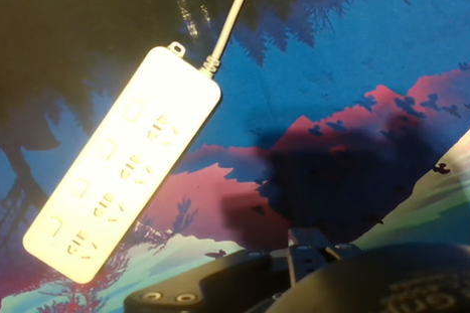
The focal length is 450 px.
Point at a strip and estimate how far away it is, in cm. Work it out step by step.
Position in the image: (122, 164)
Opposite edges: (127, 84), (197, 132)
Apparent size = sqrt((197 - 127)^2 + (132 - 84)^2) = 85 px
True size ≈ 7.4 cm
Depth = focal length * true size / apparent size = 450 * 7.4 / 85 = 39.2 cm
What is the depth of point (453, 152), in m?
0.43
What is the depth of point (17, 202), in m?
0.43
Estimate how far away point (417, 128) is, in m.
0.42
